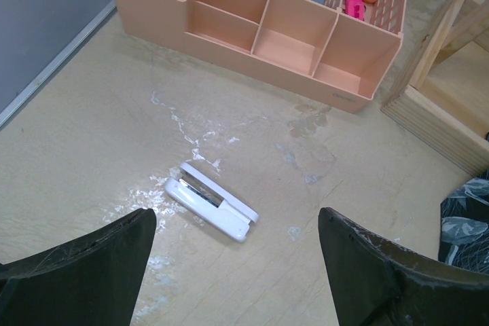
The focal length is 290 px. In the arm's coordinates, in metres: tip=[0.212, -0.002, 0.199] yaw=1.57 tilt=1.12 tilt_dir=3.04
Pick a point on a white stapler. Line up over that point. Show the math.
White stapler: at (213, 204)
Where the gripper would land: (210, 234)
Offset right in the image ≈ 0.000 m
Offset up in the image ≈ 0.031 m
Image right, in the arm's axes = (cos(yaw), sin(yaw)) = (cos(1.57), sin(1.57)) = (0.001, 1.000)
Image up, in the arm's axes = (-sin(yaw), cos(yaw)) = (-1.000, 0.001)
Move = offset right · image right + offset up · image up = 0.000 · (0.001, 1.000) + 0.031 · (-1.000, 0.001) = (-0.031, 0.000) m
Target = tip + move = (0.212, -0.002) + (-0.031, 0.000) = (0.181, -0.002) m
Length of the move = √((-0.031)² + 0.000²) = 0.031 m
Lined up before the move (within 0.02 m)? 0.031 ≥ 0.02, so no
